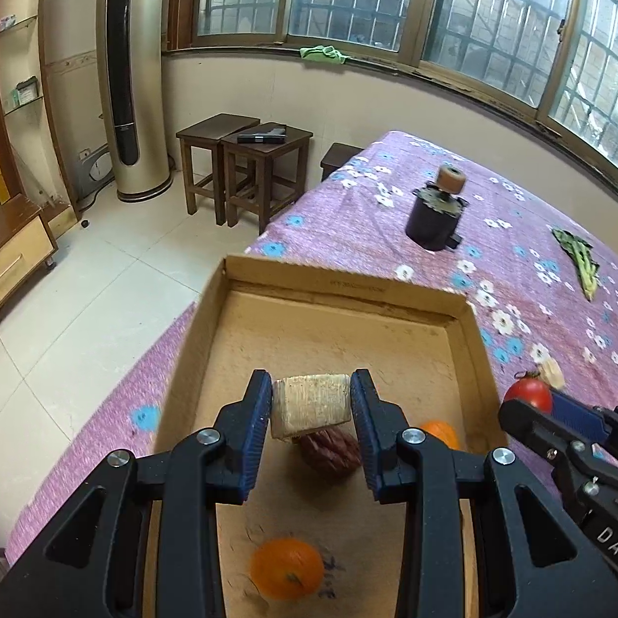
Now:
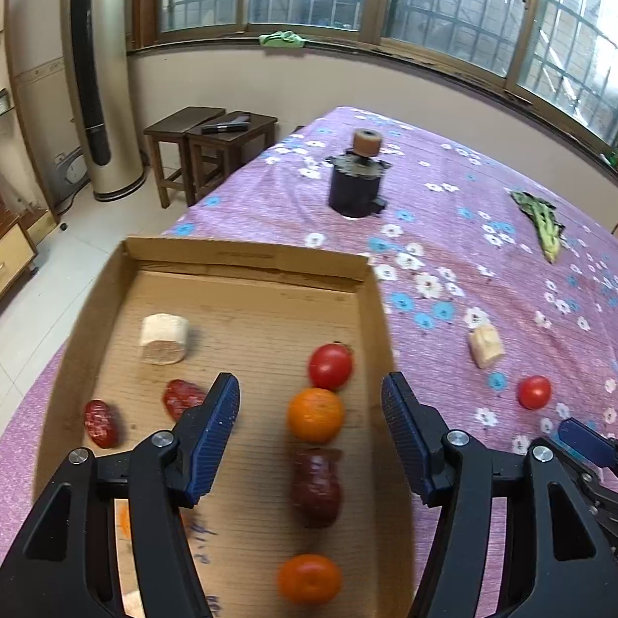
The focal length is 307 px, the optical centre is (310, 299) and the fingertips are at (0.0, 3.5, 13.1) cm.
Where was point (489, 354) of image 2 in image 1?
[555, 386]
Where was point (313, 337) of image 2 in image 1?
[416, 370]
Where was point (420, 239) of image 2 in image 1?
[491, 277]
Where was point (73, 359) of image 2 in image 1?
[177, 392]
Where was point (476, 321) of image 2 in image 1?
[540, 356]
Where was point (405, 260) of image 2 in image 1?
[484, 297]
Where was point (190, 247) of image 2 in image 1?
[301, 273]
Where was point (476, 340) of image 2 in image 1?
[544, 374]
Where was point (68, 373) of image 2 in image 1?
[172, 409]
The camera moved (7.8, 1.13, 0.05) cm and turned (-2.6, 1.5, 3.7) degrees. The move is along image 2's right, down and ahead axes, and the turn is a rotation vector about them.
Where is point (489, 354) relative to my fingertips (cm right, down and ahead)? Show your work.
Same point in image 1: (555, 386)
Lens distortion: too large to triangulate
Depth by eye: about 21.2 cm
Right of the camera: about 14.3 cm
Down from the camera: about 4.3 cm
Offset = (right, down, depth) - fingertips = (14.3, 4.3, 21.2) - (0.0, 3.5, 13.1) = (14.3, 0.8, 8.1) cm
Would closing now pinch that exact spot? no
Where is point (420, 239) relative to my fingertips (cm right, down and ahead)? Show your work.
Same point in image 1: (491, 277)
Lens distortion: too large to triangulate
Depth by eye: about 30.7 cm
Right of the camera: about 11.8 cm
Down from the camera: about -6.4 cm
Offset = (right, down, depth) - fingertips = (11.8, -6.4, 30.7) - (0.0, 3.5, 13.1) = (11.8, -9.9, 17.6) cm
Would closing now pinch that exact spot? no
